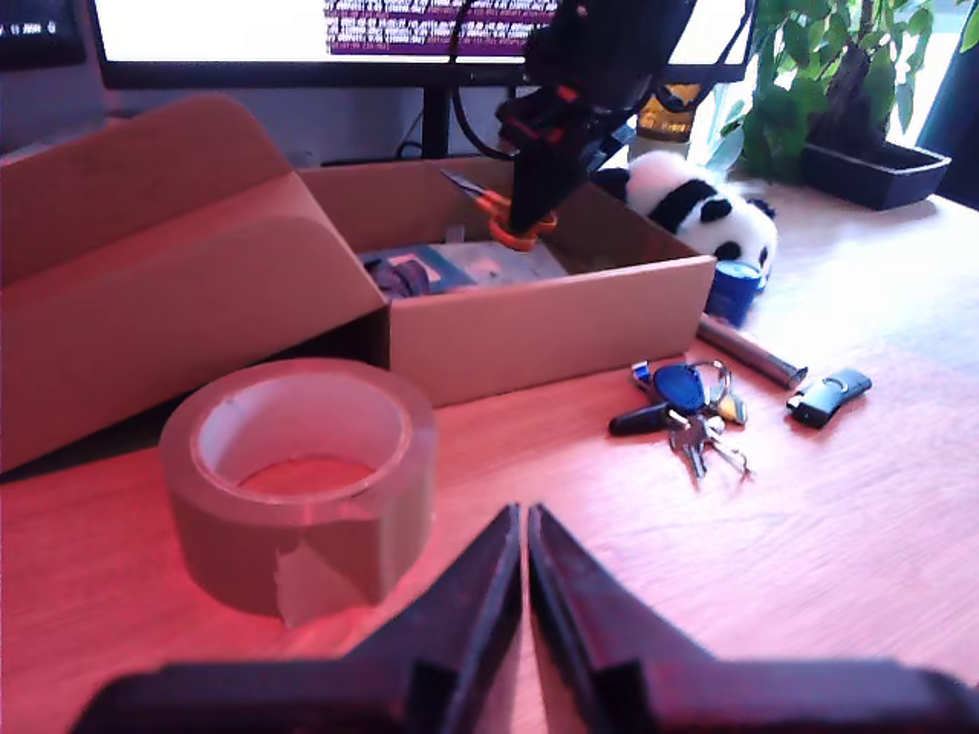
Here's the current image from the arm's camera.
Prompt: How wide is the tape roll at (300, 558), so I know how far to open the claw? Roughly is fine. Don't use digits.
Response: four inches

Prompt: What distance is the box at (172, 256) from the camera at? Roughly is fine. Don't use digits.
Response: eleven inches

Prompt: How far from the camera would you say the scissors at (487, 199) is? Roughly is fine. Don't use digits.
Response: eighteen inches

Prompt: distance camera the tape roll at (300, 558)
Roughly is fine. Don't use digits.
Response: ten inches

